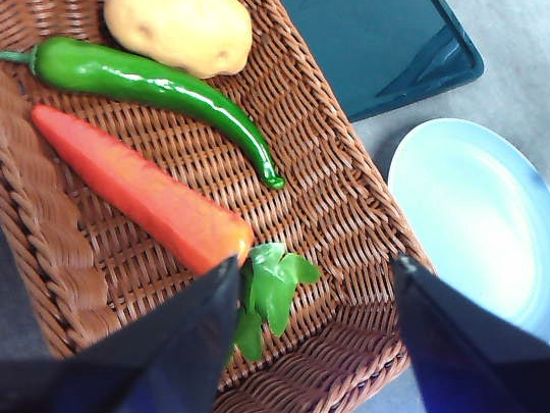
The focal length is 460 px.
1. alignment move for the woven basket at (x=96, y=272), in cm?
Left 11.4 centimeters / down 5.9 centimeters
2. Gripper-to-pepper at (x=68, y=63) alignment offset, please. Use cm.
Left 13.9 centimeters / up 4.0 centimeters
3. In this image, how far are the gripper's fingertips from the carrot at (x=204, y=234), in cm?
Approx. 12.4 centimeters
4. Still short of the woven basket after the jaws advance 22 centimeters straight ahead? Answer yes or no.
No
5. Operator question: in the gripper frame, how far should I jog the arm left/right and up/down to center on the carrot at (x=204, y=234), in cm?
Left 5.9 centimeters / down 4.1 centimeters
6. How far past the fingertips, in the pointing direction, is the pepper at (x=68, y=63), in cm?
Approx. 15.1 centimeters
